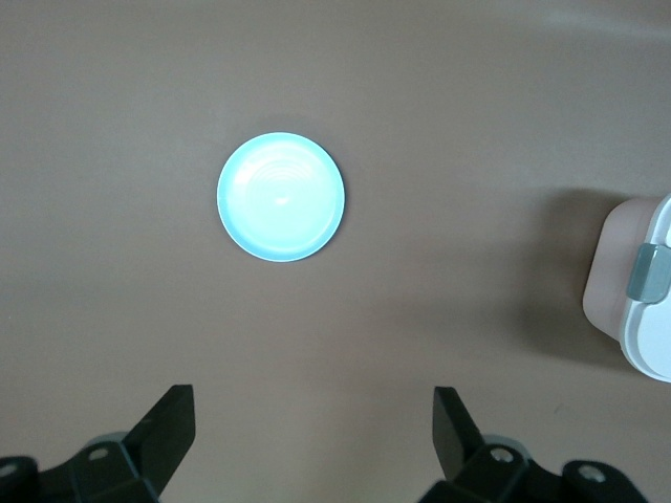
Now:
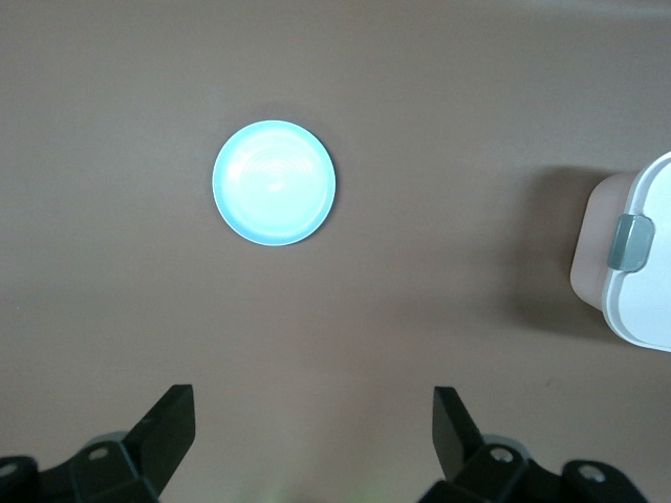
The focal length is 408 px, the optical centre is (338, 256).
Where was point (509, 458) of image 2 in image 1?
on the gripper
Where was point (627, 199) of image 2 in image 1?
[649, 228]
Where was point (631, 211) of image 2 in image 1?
[653, 240]
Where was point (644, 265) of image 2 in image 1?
[664, 297]
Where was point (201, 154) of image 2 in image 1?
[207, 165]
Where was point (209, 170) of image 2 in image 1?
[214, 181]
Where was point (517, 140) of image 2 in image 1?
[532, 161]
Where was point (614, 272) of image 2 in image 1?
[634, 303]
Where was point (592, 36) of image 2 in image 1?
[613, 56]
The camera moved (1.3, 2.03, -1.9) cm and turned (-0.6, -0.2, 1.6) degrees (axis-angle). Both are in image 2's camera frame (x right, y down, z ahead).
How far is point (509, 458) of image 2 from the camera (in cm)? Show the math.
Same point in image 1: it moves with the camera, so can't triangulate
Depth ≈ 10.3 cm
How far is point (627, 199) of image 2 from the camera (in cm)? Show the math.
Same point in image 1: (649, 228)
Lens distortion: small
Without the rotation = (649, 228) rotated by (0.6, 0.2, -1.6) degrees = (651, 215)
Parallax in x = 651 - 627 = 24 px
Pixels from centre = 651 - 338 = 313 px
Depth = (focal length · move right - pixels from centre · move ahead) / parallax = (408 · 1.3 - 313 · (-1.9)) / 24 = (530.4 - (-594.7)) / 24 = 1125.1 / 24 = 46.9 cm
